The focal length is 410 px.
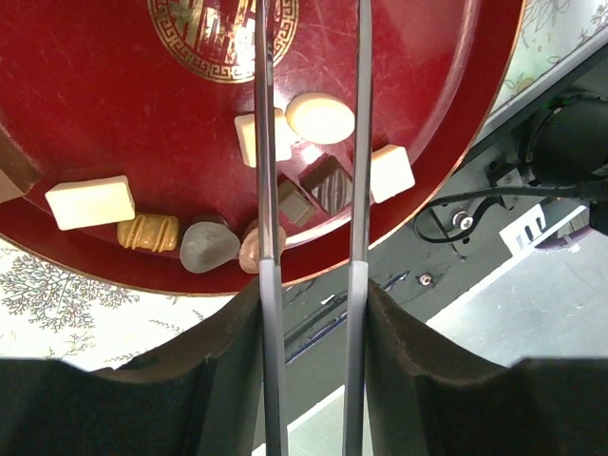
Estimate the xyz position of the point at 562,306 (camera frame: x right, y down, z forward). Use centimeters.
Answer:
(24.6, 7.4, 37.3)

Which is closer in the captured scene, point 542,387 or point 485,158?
point 542,387

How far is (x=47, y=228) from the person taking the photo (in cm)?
20.9

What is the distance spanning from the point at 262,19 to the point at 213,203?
129 mm

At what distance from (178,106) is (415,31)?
5.30 inches

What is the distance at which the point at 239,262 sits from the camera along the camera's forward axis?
0.800 feet

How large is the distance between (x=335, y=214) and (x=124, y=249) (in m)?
0.120

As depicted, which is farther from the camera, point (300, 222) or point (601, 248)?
point (601, 248)

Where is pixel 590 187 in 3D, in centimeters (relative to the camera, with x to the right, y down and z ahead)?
(15.0, -2.1, 20.6)

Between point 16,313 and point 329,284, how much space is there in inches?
7.58

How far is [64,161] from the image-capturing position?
0.209 metres

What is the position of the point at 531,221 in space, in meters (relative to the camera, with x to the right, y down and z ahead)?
(0.180, -0.005, 0.314)

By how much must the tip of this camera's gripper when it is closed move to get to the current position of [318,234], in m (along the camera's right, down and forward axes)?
(0.005, -0.017, 0.112)

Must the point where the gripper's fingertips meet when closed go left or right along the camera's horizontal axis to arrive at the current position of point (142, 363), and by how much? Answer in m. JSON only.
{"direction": "left", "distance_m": 0.033}

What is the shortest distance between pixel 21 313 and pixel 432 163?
0.262 metres

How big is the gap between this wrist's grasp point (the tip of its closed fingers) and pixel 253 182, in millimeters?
107

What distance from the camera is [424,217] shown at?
282 millimetres

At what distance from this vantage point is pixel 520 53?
0.251 meters

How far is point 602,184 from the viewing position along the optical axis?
0.199 meters

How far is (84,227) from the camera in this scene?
8.64 inches

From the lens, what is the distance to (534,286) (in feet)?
1.145

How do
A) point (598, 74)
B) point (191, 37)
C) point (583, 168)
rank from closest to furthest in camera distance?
point (191, 37) → point (583, 168) → point (598, 74)

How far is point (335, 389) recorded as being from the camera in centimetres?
34.0

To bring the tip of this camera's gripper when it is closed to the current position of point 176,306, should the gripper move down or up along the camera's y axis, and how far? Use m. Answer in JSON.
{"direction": "down", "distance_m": 0.030}

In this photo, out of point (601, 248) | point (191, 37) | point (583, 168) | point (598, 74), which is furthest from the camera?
point (601, 248)

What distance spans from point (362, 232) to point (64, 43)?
0.164 meters

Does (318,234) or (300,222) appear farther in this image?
(318,234)
